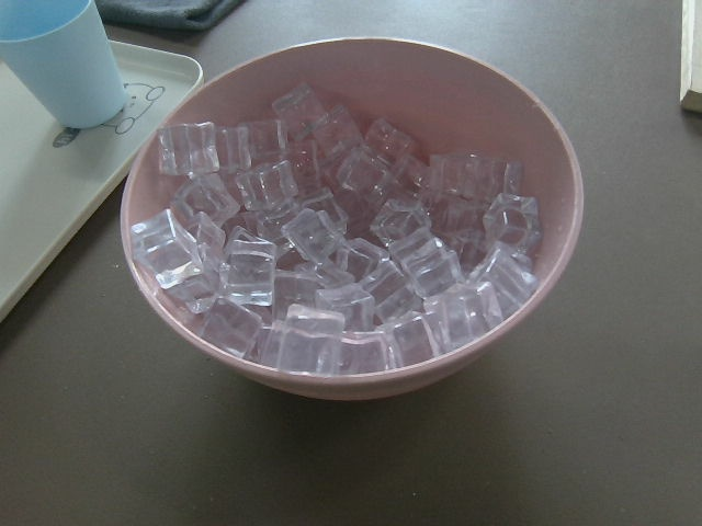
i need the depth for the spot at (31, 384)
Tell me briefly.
Approximately 11.3 in.
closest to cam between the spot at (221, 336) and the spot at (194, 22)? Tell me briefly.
The spot at (221, 336), I think.
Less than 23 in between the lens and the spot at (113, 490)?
Yep
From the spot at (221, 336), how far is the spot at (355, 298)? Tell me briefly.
Estimated: 2.6 in.
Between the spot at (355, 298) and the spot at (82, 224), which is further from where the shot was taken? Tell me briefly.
The spot at (82, 224), I'd say.
